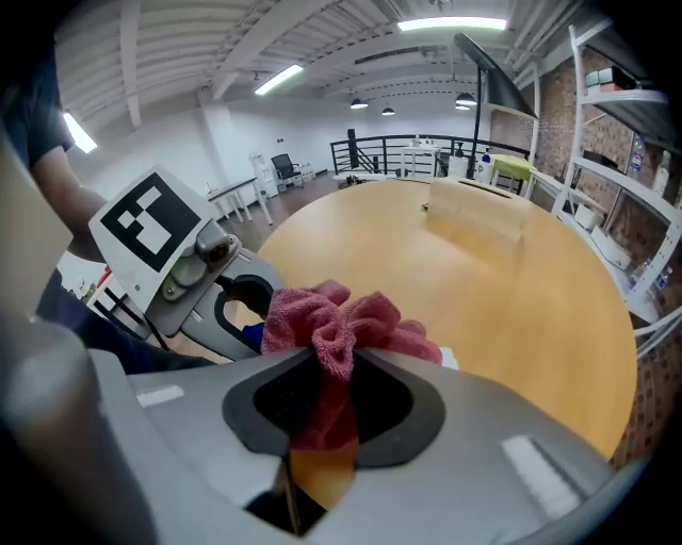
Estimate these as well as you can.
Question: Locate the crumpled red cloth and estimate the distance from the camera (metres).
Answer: 341,318, 0.103 metres

